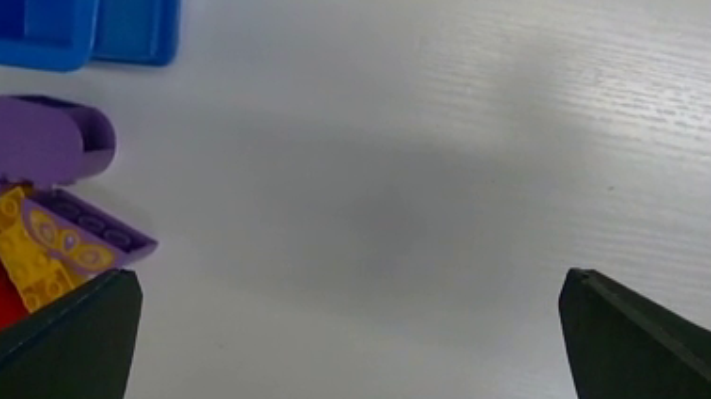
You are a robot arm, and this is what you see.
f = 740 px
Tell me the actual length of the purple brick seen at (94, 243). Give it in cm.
I'd say 6.3 cm.

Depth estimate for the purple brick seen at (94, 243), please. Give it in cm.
Maybe 36.0 cm.

